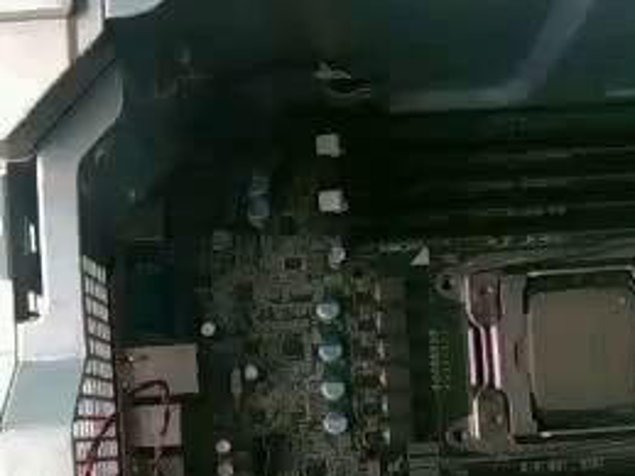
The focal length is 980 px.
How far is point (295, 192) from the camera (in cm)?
35.8
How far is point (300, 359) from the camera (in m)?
0.357
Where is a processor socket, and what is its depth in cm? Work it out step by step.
Location: (582, 337)
Edges: (574, 257), (585, 438)
Size in pixels = √((585 − 574)² + (438 − 257)²) = 181 px
Actual size ≈ 6.7 cm
Depth = focal length × actual size / size in pixels = 980 × 6.7 / 181 = 36.3 cm
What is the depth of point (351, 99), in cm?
34.3
